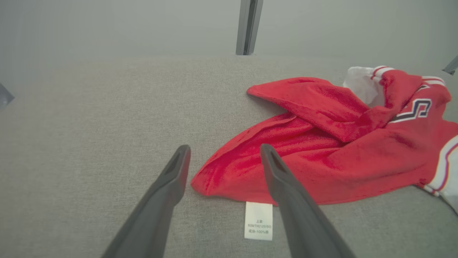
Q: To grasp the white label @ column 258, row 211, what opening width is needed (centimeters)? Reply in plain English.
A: To fit around the white label @ column 258, row 211, the fingers should spread 2.6 cm.
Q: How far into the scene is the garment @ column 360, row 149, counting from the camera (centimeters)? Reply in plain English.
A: Relative to the camera, the garment @ column 360, row 149 sits at a depth of 17.6 cm.
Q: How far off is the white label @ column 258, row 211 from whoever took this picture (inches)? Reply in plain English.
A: The white label @ column 258, row 211 is at a depth of 6.7 in.
